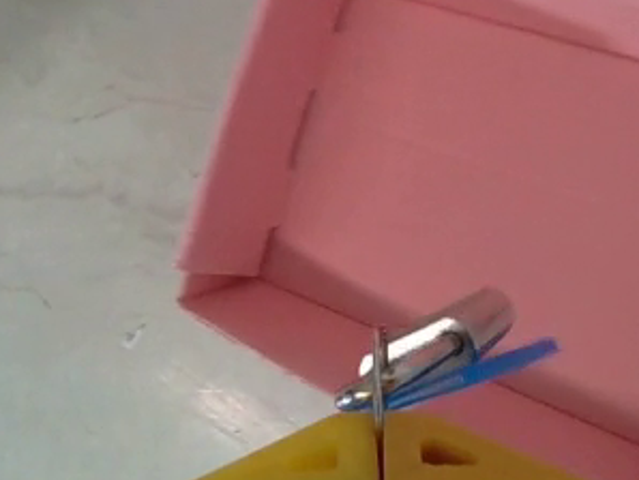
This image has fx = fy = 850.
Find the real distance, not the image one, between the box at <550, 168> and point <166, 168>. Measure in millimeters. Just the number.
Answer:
131
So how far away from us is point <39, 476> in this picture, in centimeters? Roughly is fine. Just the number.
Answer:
31
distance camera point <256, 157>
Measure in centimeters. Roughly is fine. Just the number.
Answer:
25
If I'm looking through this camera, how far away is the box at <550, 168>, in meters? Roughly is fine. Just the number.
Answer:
0.24
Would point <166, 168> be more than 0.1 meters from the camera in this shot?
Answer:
yes
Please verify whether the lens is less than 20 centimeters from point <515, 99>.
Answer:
no
